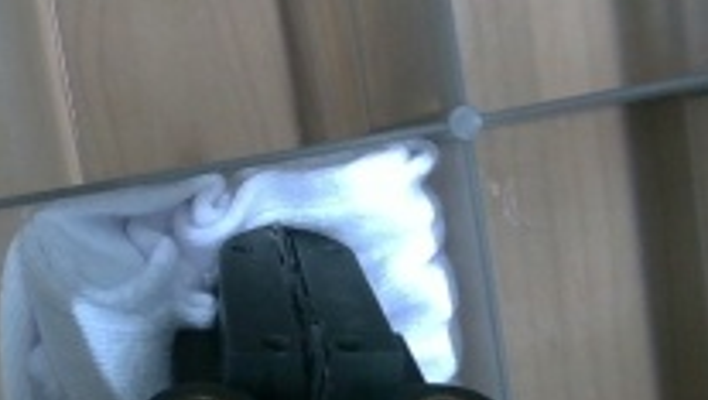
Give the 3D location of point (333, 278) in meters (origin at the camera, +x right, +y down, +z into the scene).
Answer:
(-0.003, 0.010, 0.095)

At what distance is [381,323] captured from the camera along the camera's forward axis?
0.087 meters

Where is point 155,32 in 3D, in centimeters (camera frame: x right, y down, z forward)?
(-3.6, -3.0, 13.1)

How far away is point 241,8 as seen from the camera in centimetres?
13.4

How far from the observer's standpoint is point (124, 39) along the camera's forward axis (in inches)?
5.12

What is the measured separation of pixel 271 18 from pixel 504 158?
0.164 ft

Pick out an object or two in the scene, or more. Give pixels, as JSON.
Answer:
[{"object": "cloth", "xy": [90, 295]}]

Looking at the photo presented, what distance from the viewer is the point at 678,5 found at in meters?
0.148

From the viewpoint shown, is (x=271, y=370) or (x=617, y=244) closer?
(x=271, y=370)

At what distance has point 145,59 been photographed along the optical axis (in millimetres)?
131

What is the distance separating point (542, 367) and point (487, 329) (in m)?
0.013

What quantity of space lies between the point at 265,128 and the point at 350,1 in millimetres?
27

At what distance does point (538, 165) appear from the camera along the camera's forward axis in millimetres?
146

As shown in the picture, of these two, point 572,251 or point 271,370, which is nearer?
point 271,370

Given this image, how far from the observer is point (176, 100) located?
132 millimetres

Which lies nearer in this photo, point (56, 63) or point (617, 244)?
point (56, 63)

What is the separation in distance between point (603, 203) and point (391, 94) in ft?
0.147

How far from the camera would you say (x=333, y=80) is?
0.138 m
